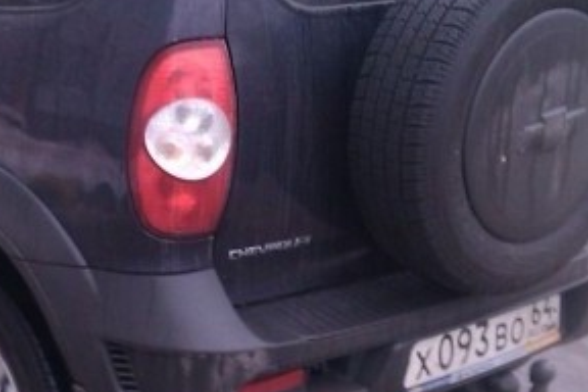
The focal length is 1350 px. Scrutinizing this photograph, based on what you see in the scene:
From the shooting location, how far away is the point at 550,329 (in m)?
3.50

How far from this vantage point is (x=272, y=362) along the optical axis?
2807 mm

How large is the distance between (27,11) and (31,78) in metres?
0.17

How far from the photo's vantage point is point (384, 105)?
2866mm

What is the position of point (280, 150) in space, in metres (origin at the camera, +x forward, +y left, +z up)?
(2.89, 0.03, 0.10)

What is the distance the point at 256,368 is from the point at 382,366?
1.17 ft

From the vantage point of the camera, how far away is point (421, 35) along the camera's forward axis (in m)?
2.84

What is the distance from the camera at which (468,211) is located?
2944 millimetres

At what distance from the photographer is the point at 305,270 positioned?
9.88ft

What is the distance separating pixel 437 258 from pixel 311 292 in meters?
0.30

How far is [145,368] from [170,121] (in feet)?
1.68

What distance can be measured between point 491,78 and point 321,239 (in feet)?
1.68

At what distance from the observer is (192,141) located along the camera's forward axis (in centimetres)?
274

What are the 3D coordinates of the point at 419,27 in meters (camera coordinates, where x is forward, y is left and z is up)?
(2.86, -0.26, 0.35)

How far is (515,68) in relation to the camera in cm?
293

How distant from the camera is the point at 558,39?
3.01 metres

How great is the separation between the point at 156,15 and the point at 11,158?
482mm

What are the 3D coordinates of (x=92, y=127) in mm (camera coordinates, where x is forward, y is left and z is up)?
(2765, 413, 141)
